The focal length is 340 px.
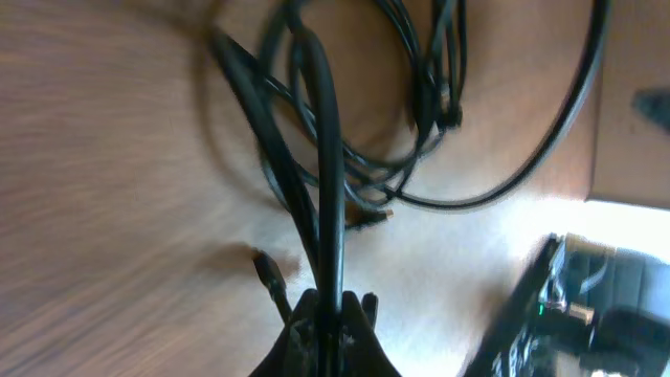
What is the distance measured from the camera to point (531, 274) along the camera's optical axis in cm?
55.6

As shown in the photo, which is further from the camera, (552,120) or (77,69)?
(552,120)

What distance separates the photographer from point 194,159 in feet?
0.511

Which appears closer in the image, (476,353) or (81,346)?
(81,346)

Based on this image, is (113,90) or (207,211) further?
(207,211)

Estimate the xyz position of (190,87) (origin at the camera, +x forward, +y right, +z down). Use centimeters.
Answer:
(15.0, -6.5, -4.5)

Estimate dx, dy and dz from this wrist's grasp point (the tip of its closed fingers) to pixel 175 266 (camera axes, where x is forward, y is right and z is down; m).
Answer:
(0.060, -0.073, 0.002)

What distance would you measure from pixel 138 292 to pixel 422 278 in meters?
0.238

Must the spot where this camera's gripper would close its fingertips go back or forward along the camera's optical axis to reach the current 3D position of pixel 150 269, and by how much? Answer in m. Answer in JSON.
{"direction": "forward", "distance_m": 0.053}

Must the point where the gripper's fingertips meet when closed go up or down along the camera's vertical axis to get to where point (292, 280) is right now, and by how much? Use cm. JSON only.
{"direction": "down", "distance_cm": 2.1}

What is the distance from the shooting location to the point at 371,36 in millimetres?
226

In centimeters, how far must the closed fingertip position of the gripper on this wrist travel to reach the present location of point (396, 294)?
20.5

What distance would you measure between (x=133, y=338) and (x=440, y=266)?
266mm

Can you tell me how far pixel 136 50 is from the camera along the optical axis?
0.134 metres

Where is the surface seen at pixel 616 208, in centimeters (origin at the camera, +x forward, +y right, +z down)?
(83.0, 69.2, 4.9)

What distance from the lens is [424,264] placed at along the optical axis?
0.311m

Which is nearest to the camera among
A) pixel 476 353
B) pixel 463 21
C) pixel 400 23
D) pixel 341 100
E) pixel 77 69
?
pixel 77 69

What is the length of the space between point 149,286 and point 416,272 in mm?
221

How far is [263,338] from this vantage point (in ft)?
0.641

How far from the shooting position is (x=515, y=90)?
1.355ft

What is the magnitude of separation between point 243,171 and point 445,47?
0.705ft

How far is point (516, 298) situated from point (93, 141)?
0.567 meters

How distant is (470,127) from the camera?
0.341 m

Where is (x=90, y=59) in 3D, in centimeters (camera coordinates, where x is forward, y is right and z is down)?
(12.5, -9.1, -4.8)

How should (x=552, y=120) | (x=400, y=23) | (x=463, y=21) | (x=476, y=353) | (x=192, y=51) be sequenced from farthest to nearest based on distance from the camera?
(x=552, y=120), (x=476, y=353), (x=463, y=21), (x=400, y=23), (x=192, y=51)

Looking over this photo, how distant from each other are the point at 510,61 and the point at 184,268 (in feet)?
1.318

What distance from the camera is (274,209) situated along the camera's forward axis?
0.190 meters
